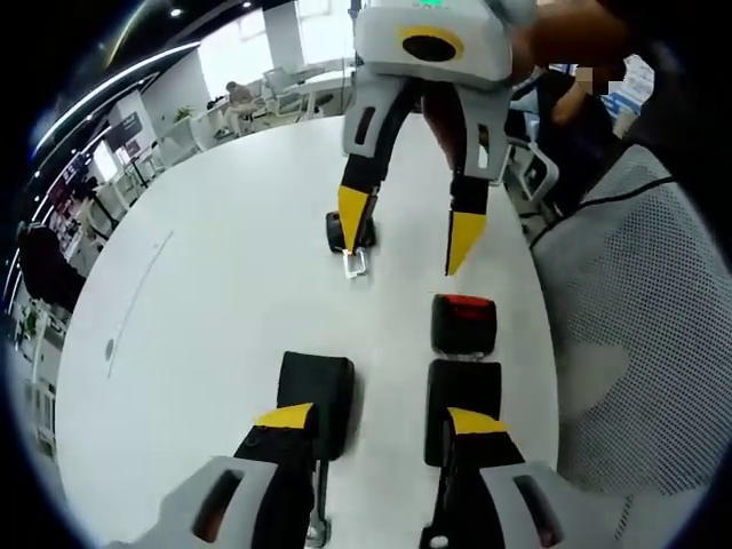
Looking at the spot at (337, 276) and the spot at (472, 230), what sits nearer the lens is the spot at (472, 230).
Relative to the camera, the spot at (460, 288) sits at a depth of 217 millimetres.
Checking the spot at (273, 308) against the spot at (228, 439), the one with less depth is the spot at (228, 439).
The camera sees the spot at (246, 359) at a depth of 192 millimetres.
